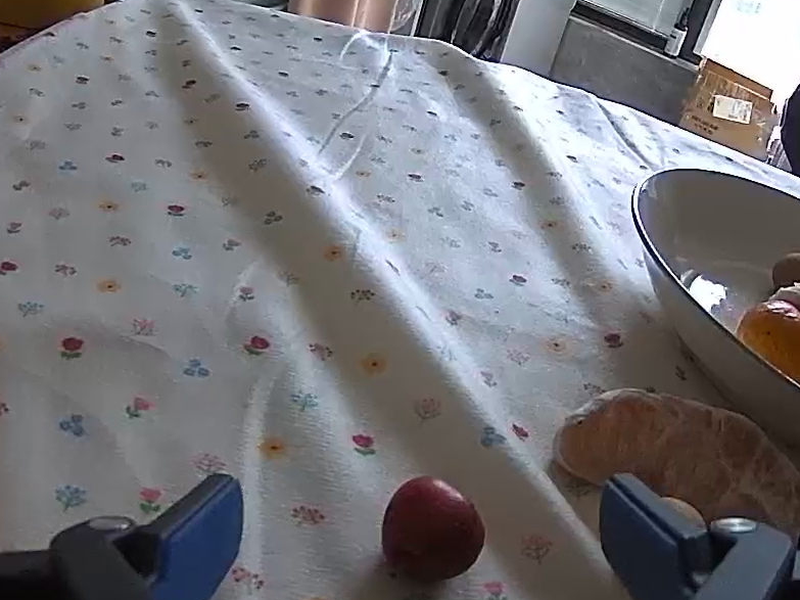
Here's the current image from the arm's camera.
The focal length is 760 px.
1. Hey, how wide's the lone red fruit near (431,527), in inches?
1.0 in
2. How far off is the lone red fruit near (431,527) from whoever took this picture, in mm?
171 mm
